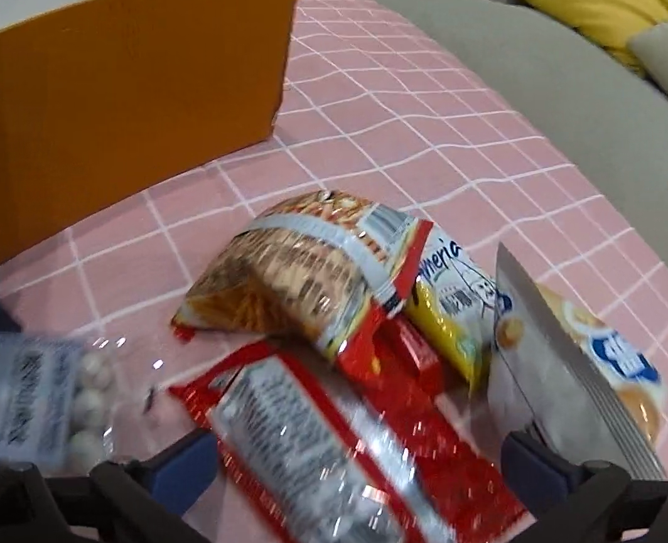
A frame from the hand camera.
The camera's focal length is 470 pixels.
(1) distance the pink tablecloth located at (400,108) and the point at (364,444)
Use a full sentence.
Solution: Taking depth into account, the pink tablecloth located at (400,108) and the point at (364,444) are 27.2 centimeters apart.
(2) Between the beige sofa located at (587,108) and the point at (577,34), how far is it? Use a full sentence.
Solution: In the real scene, the point at (577,34) and the beige sofa located at (587,108) are separated by 36.8 centimeters, point to point.
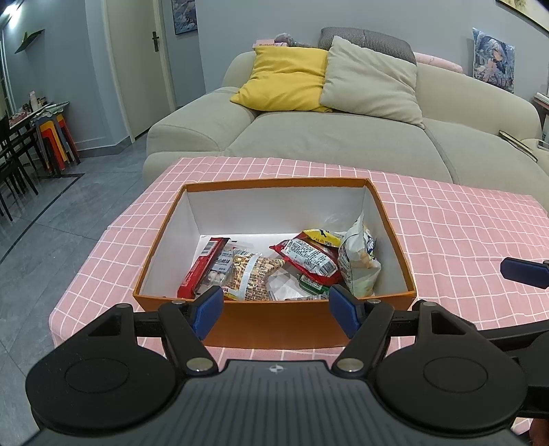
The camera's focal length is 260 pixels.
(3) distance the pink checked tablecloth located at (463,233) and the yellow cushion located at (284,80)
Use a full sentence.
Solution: Taking depth into account, the pink checked tablecloth located at (463,233) and the yellow cushion located at (284,80) are 89.5 centimeters apart.
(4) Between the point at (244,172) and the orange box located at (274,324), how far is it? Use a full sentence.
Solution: In the real scene, the orange box located at (274,324) and the point at (244,172) are separated by 44.9 centimeters, point to point.
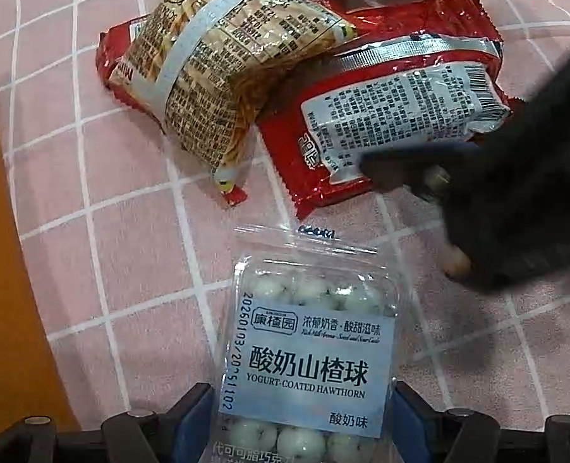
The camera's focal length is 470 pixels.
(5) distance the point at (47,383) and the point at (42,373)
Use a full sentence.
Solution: Taking depth into account, the point at (47,383) and the point at (42,373) are 0.4 centimeters apart.
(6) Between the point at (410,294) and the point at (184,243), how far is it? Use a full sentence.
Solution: In the real scene, the point at (184,243) and the point at (410,294) are separated by 9.3 centimeters, point to point.
